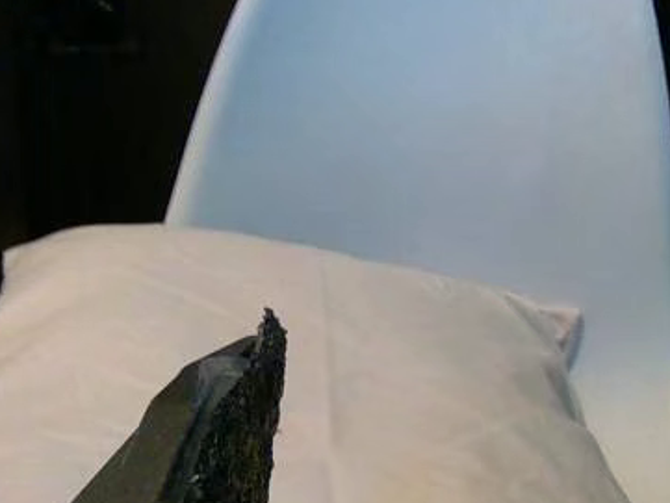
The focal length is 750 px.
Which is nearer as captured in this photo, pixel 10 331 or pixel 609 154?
pixel 10 331

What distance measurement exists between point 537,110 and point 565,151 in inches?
1.37

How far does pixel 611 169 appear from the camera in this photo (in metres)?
0.502

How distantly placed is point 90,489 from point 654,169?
481mm

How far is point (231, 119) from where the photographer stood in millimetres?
529

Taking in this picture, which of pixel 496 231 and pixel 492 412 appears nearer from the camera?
pixel 492 412

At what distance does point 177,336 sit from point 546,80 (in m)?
0.323

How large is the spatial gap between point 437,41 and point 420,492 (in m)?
0.359

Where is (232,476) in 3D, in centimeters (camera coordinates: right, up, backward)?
(-1.2, -2.6, -8.6)

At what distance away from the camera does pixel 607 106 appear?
0.496 meters

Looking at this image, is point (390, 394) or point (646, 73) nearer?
point (390, 394)

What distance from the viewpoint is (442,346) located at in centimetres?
35.4

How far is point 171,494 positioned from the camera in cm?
7.6

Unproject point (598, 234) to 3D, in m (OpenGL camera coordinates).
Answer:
(0.186, 0.012, -0.515)

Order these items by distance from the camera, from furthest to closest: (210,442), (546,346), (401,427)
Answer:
1. (546,346)
2. (401,427)
3. (210,442)

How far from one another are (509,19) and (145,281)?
0.307 m

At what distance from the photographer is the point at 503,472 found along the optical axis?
270mm

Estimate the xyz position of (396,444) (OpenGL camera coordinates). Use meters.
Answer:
(0.022, -0.071, -0.272)

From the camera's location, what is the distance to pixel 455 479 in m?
0.259

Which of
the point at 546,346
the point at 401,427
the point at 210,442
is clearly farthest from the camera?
the point at 546,346

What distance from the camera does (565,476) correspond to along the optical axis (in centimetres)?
28.3

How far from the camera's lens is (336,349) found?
12.89 inches

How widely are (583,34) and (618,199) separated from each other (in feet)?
0.379
